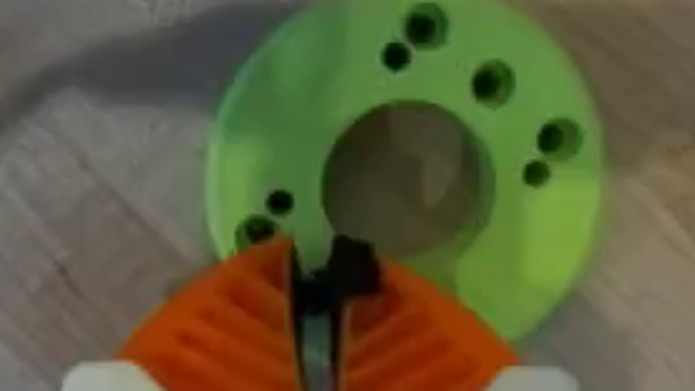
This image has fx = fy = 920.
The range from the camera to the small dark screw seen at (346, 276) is 187 mm.
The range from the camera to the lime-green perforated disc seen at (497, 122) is 206 mm.
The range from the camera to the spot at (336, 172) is 217 mm.
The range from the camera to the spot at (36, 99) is 215 mm.
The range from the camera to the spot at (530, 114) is 207 mm.
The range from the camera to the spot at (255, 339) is 170 mm.
